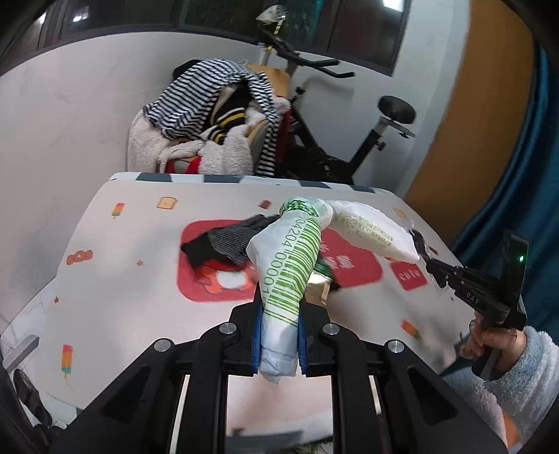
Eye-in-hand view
**Question:** Determine the distance from pixel <146, 120> to pixel <234, 352>. In millimetres, please.
**Answer:** ~917 millimetres.

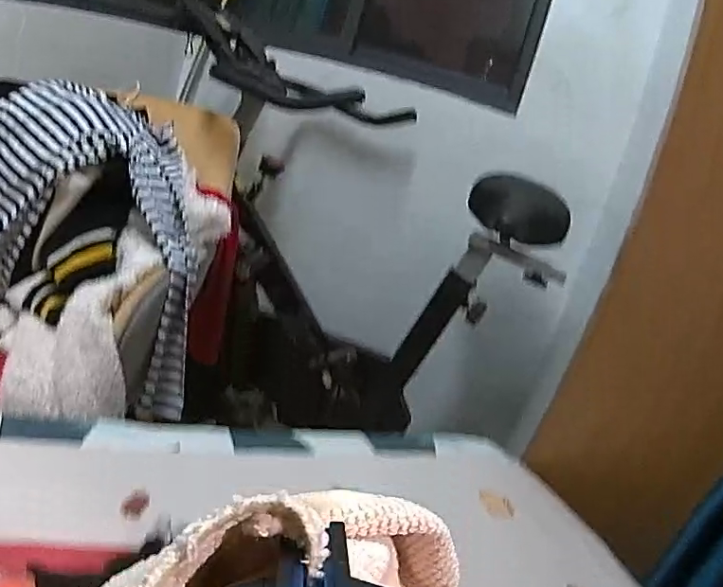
**Question:** Determine the distance from pixel <695, 430> to pixel <342, 79>. In millimetres, please.
**Answer:** ~1121 millimetres.

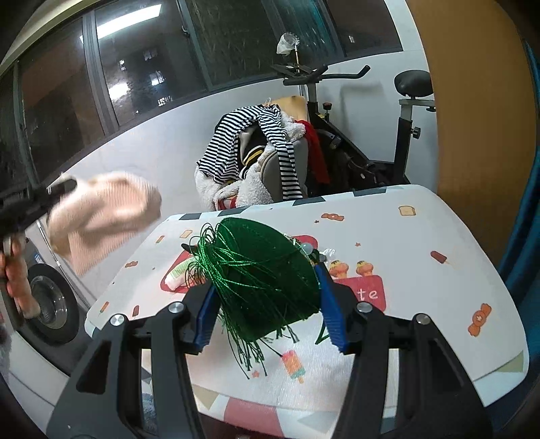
**Question:** Determine the distance from pixel <310, 65> to pixel <318, 304>. In millimetres, please.
**Answer:** ~1823 millimetres.

